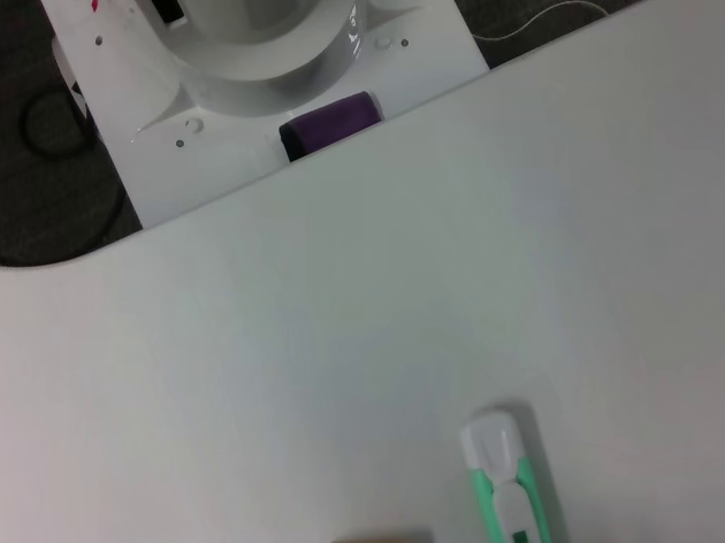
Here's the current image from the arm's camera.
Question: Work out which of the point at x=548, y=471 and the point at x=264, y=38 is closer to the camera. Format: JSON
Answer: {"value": "point at x=548, y=471"}

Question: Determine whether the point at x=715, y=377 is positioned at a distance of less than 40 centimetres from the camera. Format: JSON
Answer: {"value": true}

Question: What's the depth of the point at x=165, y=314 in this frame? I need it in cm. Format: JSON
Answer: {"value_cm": 20}

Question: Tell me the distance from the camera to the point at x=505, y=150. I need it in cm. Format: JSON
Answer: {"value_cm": 20}

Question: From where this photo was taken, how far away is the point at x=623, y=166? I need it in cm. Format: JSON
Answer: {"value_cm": 20}

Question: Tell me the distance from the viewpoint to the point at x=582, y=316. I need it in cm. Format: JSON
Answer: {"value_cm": 20}

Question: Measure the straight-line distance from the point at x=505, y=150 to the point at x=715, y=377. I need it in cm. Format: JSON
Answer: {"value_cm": 9}

